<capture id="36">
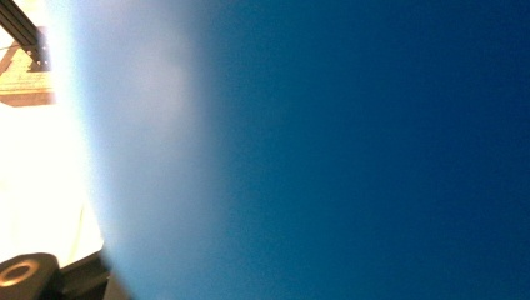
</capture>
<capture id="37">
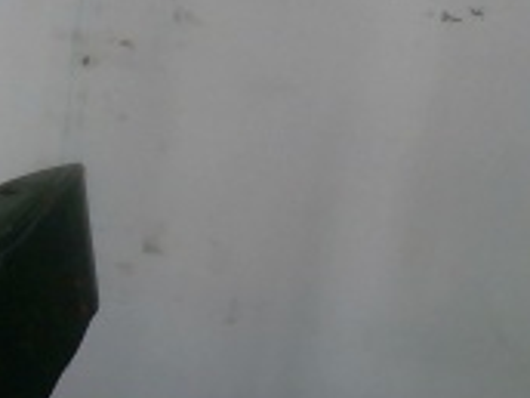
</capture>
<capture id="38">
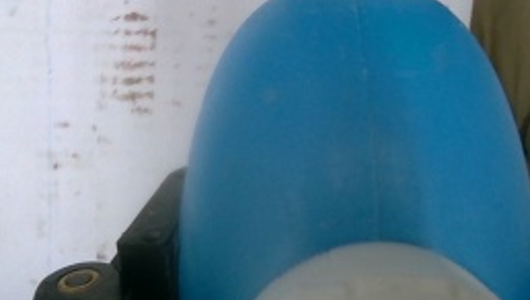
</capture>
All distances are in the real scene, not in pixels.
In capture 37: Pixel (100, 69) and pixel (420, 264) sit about 0.144m from each other.
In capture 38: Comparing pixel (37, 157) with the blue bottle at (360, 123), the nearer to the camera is the blue bottle at (360, 123).
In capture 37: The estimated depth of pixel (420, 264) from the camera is 0.260m.
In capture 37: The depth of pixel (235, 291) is 0.270m.
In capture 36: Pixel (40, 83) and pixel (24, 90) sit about 0.067m from each other.
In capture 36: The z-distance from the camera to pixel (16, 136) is 0.346m.
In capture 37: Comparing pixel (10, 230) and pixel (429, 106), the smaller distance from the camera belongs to pixel (10, 230).
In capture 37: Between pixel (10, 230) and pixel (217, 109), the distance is 0.182m.
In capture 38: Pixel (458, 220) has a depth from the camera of 0.069m.
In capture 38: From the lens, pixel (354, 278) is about 0.058m away.
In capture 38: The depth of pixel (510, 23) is 0.418m.
